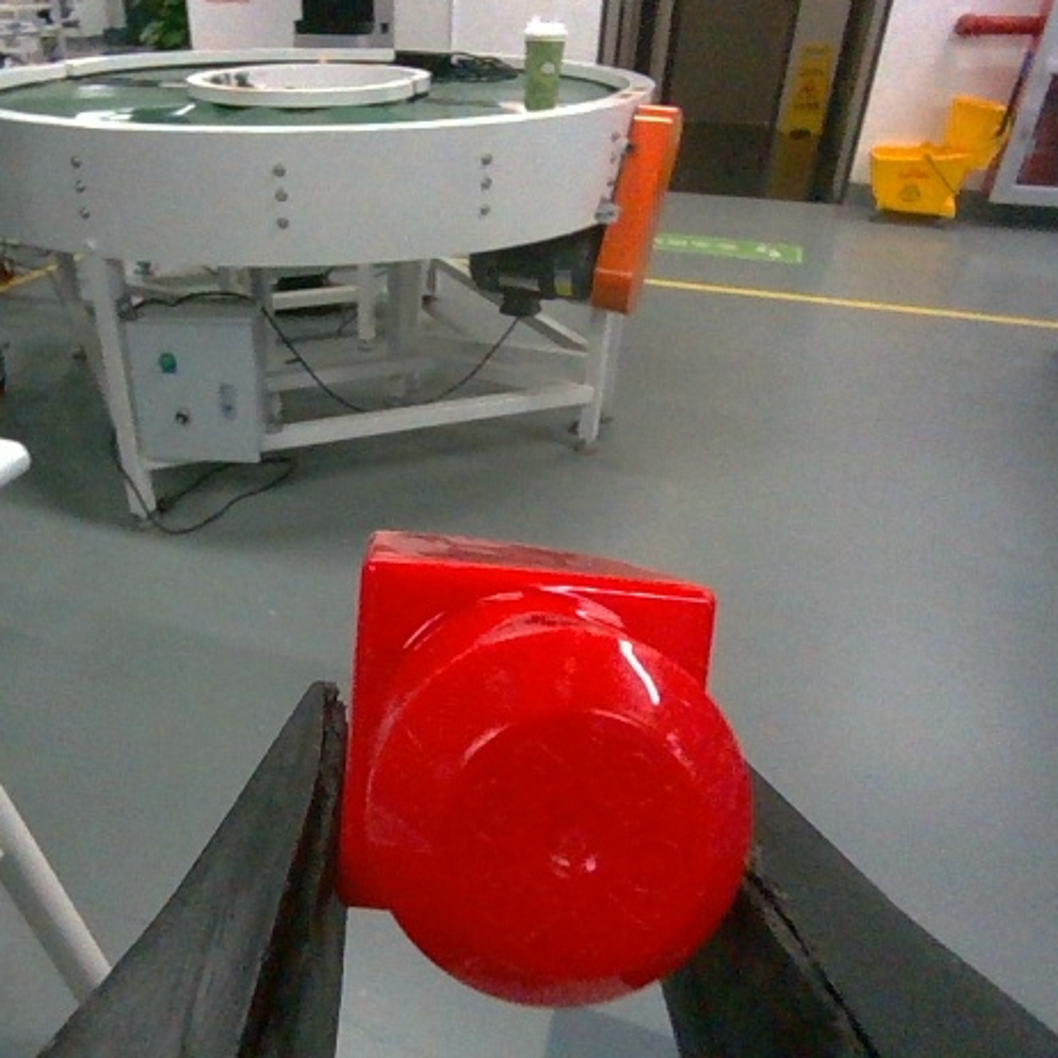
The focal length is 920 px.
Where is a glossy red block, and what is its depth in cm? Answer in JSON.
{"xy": [550, 788], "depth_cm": 6.3}
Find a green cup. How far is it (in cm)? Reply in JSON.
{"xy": [546, 37], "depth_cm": 184.7}
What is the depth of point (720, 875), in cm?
6.3
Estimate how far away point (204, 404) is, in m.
1.904
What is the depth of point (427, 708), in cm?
6.7
